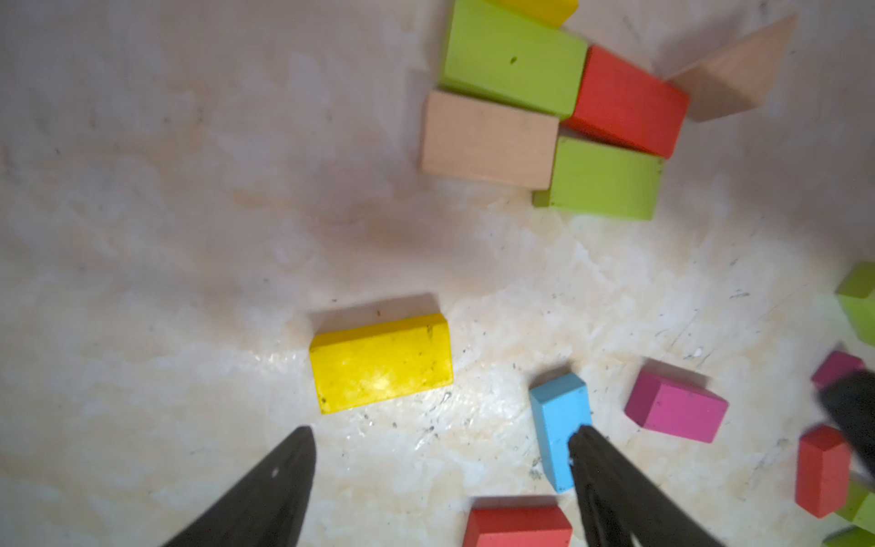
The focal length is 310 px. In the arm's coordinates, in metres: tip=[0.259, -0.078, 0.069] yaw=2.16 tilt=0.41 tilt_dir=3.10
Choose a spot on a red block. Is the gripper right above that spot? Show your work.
Red block: pixel (630, 110)
Going straight down, the gripper lands at: (416, 374)
Offset right in the picture: about 0.100 m
Offset up in the picture: about 0.112 m
Picture right, in the arm's axes = (cos(yaw), sin(yaw)) = (cos(2.16), sin(2.16)) = (-0.556, 0.831)
Picture up, in the arm's axes = (-sin(yaw), cos(yaw)) = (-0.831, -0.556)
Move = offset right * picture right + offset up * picture up = 0.100 * (-0.556, 0.831) + 0.112 * (-0.831, -0.556) = (-0.149, 0.021) m
New position = tip + move = (0.259, -0.078) + (-0.149, 0.021) = (0.110, -0.057) m
Distance to move = sqrt((-0.149)^2 + 0.021^2) = 0.150 m
Lined up (within 0.02 m)? 0.150 >= 0.02, so no
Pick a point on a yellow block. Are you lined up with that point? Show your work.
Yellow block: pixel (384, 361)
Going straight down, the gripper lands at: (416, 374)
Offset right in the picture: about -0.015 m
Offset up in the picture: about 0.009 m
Picture right, in the arm's axes = (cos(yaw), sin(yaw)) = (cos(2.16), sin(2.16)) = (-0.556, 0.831)
Picture up, in the arm's axes = (-sin(yaw), cos(yaw)) = (-0.831, -0.556)
Move = offset right * picture right + offset up * picture up = -0.015 * (-0.556, 0.831) + 0.009 * (-0.831, -0.556) = (0.001, -0.017) m
New position = tip + move = (0.259, -0.078) + (0.001, -0.017) = (0.260, -0.095) m
Distance to move = sqrt(0.001^2 + (-0.017)^2) = 0.017 m
Lined up (within 0.02 m)? 0.017 < 0.02, so yes
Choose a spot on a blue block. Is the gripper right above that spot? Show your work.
Blue block: pixel (560, 399)
Going straight down, the gripper lands at: (416, 374)
Offset right in the picture: about 0.077 m
Offset up in the picture: about -0.022 m
Picture right, in the arm's axes = (cos(yaw), sin(yaw)) = (cos(2.16), sin(2.16)) = (-0.556, 0.831)
Picture up, in the arm's axes = (-sin(yaw), cos(yaw)) = (-0.831, -0.556)
Move = offset right * picture right + offset up * picture up = 0.077 * (-0.556, 0.831) + (-0.022) * (-0.831, -0.556) = (-0.025, 0.076) m
New position = tip + move = (0.259, -0.078) + (-0.025, 0.076) = (0.234, -0.002) m
Distance to move = sqrt((-0.025)^2 + 0.076^2) = 0.080 m
Lined up (within 0.02 m)? 0.080 >= 0.02, so no
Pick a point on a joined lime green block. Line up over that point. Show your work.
Joined lime green block: pixel (515, 61)
Going straight down, the gripper lands at: (416, 374)
Offset right in the picture: about 0.042 m
Offset up in the picture: about 0.126 m
Picture right, in the arm's axes = (cos(yaw), sin(yaw)) = (cos(2.16), sin(2.16)) = (-0.556, 0.831)
Picture up, in the arm's axes = (-sin(yaw), cos(yaw)) = (-0.831, -0.556)
Move = offset right * picture right + offset up * picture up = 0.042 * (-0.556, 0.831) + 0.126 * (-0.831, -0.556) = (-0.128, -0.035) m
New position = tip + move = (0.259, -0.078) + (-0.128, -0.035) = (0.131, -0.113) m
Distance to move = sqrt((-0.128)^2 + (-0.035)^2) = 0.133 m
Lined up already (within 0.02 m)? 0.133 >= 0.02, so no
